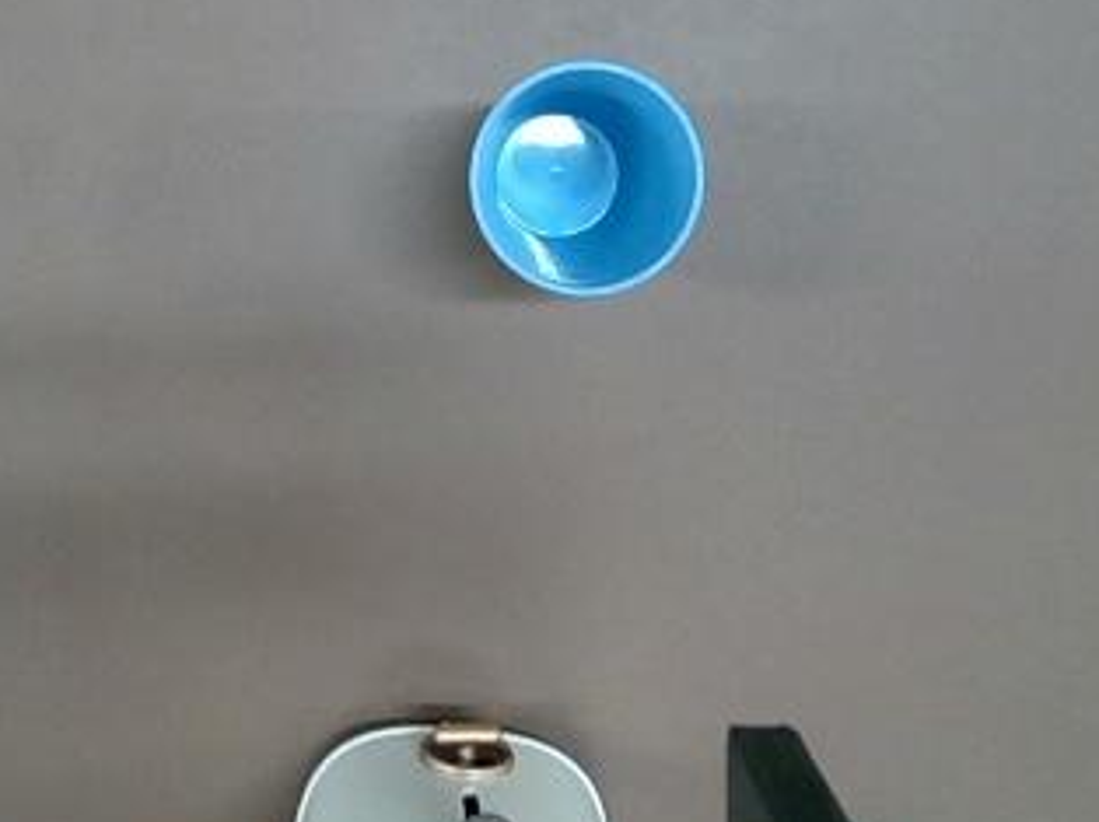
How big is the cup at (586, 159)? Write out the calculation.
True span ≈ 8.8 cm
Opposite edges: (586, 64), (586, 295)
Span in the image = 295 - 64 = 231 px
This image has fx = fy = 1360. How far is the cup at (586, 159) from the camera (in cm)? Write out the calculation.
Distance from the camera = focal length * true span / span in the image = 1360 * 8.8 / 231 = 51.8 cm
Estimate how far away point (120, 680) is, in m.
0.60
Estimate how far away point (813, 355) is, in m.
0.59
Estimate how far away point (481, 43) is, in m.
0.58
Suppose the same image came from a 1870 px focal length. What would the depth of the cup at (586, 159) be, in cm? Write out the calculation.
Distance from the camera = focal length * true span / span in the image = 1870 * 8.8 / 231 = 71.2 cm
